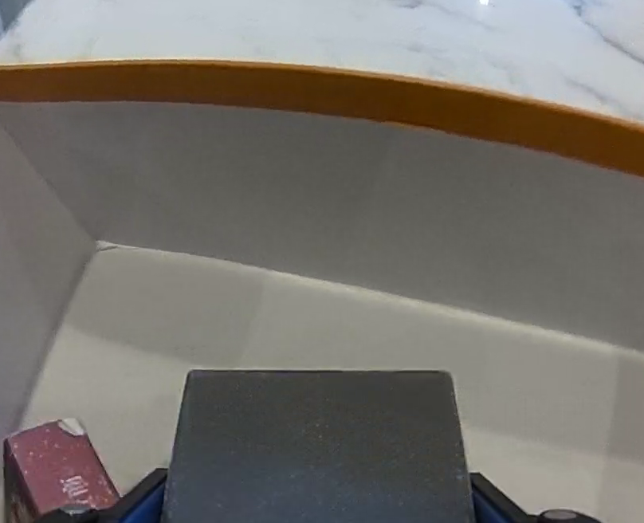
Now find how far the surface at (3, 142) is from the surface at (557, 416). Reply in plain English. Best guess: 22.2 cm.
Which is closer to where the photo was taken from, the surface at (562, 285) or the surface at (131, 213)? Reply in plain English. The surface at (562, 285), it seems.
Is the surface at (557, 416) farther from the camera than the surface at (252, 84), or is it the other way around? Reply in plain English. The more distant is the surface at (557, 416).
I'd like to know which is nearer the camera: the surface at (84, 253) or the surface at (3, 142). Reply in plain English. I'd say the surface at (3, 142).
The surface at (314, 145) is how far from the camera? Reply in plain English. Somewhere near 16.0 cm.
So how far is the surface at (252, 84) from the surface at (131, 213)? Reply in plain English. Just about 10.3 cm.
